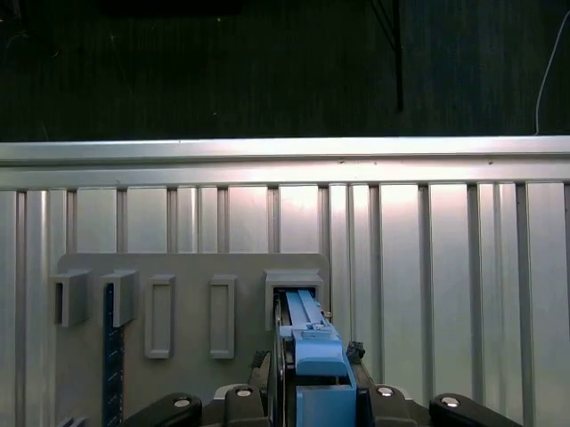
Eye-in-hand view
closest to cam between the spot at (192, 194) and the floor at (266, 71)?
Checking the spot at (192, 194) against the floor at (266, 71), the one with less depth is the spot at (192, 194).
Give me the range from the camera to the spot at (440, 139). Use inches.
The spot at (440, 139) sits 11.0 inches from the camera.
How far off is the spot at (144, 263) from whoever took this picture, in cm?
Seen from the camera, the spot at (144, 263) lies at a depth of 26.4 centimeters.
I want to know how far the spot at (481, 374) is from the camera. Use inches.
The spot at (481, 374) has a depth from the camera of 10.8 inches.
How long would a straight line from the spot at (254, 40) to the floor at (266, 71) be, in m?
The 3D distance between the spot at (254, 40) and the floor at (266, 71) comes to 0.108 meters.
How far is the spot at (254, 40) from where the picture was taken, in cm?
Seen from the camera, the spot at (254, 40) lies at a depth of 110.0 centimeters.
